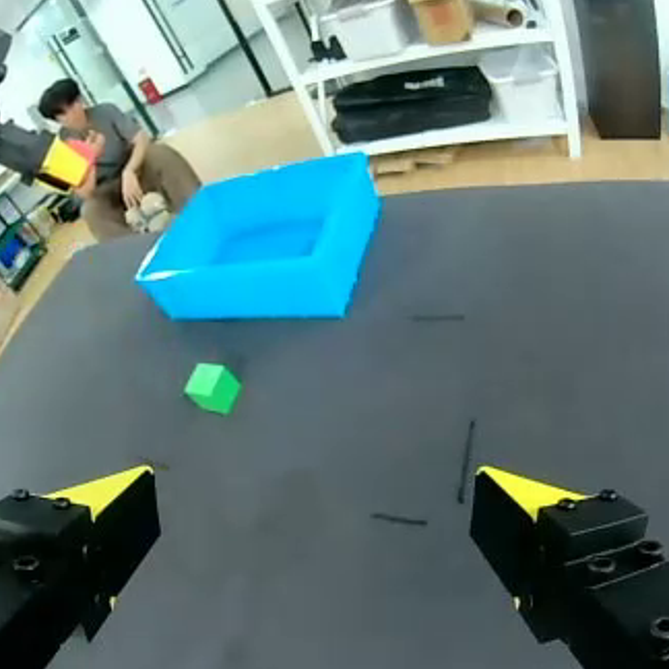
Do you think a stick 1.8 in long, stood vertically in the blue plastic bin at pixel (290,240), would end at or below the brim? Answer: yes
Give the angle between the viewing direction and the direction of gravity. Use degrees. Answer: 45 degrees
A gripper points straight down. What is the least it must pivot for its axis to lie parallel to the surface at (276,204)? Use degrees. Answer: 6 degrees
